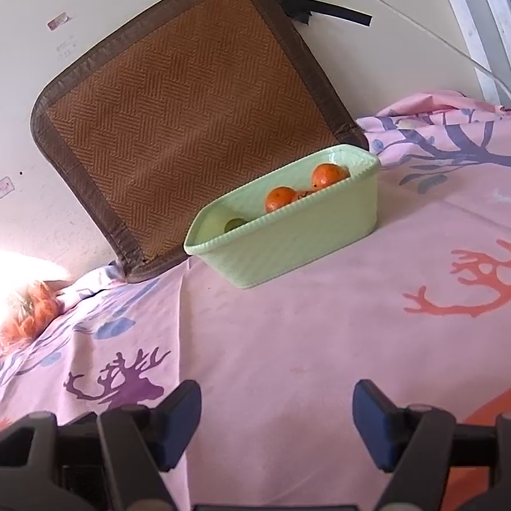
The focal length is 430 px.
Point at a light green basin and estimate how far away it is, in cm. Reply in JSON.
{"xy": [284, 248], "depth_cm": 32.7}
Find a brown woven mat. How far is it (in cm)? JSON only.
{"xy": [182, 112], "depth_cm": 53.2}
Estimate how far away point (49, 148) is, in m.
0.523
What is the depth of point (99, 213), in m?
0.577
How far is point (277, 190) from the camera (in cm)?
43.5
